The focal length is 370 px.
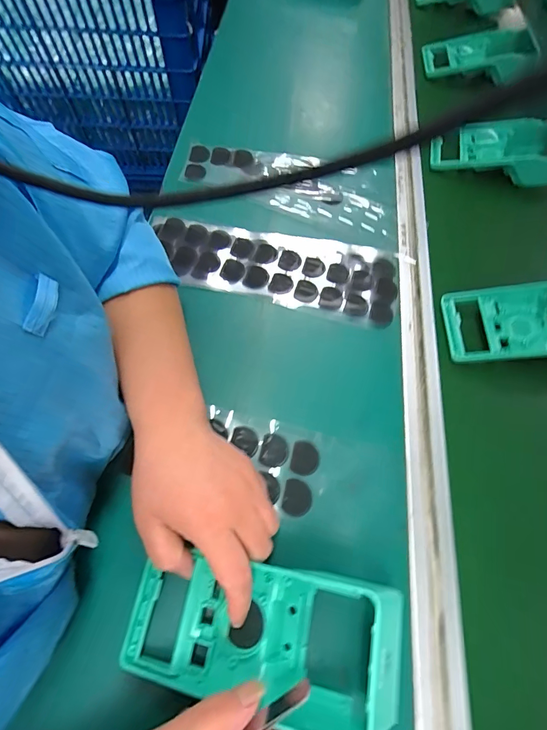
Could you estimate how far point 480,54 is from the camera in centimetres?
58.5

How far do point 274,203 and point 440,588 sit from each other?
0.437 m

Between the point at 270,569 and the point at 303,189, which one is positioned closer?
the point at 270,569

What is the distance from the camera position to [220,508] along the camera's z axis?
0.854 feet

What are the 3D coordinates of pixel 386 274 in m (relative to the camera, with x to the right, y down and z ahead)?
(0.133, -0.107, 0.422)

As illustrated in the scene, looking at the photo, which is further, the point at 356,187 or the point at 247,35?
the point at 247,35

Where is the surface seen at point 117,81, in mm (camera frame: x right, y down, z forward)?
(-334, -611, 777)

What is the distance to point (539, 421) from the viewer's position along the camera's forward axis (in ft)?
1.817

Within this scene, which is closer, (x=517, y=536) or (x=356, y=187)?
(x=356, y=187)

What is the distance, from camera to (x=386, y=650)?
24.6 cm

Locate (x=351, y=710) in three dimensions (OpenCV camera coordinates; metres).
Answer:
(0.054, 0.235, 0.263)

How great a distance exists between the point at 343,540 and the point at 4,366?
0.269 meters

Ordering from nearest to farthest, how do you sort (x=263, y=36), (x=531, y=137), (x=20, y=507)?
(x=20, y=507) → (x=531, y=137) → (x=263, y=36)

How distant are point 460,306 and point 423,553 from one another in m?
0.261

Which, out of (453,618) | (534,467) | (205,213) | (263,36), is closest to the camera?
(453,618)

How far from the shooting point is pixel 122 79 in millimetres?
774

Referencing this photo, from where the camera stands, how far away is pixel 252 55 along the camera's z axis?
3.357 feet

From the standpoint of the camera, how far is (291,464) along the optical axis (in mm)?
336

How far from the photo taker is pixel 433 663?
283 mm

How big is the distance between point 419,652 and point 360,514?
0.330 ft

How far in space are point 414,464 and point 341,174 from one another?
0.380m

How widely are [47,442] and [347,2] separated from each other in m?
0.979

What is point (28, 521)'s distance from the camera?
214 mm
